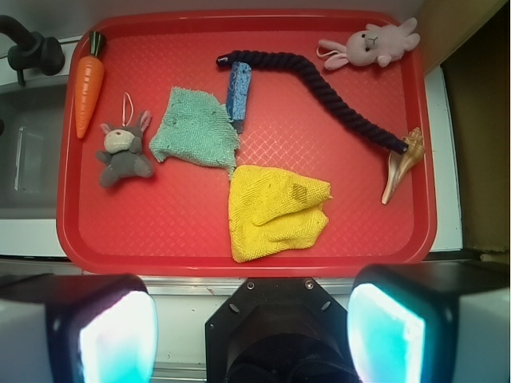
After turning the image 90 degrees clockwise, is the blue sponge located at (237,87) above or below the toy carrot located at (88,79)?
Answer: below
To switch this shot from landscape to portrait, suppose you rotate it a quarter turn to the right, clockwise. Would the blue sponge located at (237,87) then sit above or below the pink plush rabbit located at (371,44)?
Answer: above
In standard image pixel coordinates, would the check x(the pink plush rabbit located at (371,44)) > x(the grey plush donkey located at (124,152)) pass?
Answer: yes
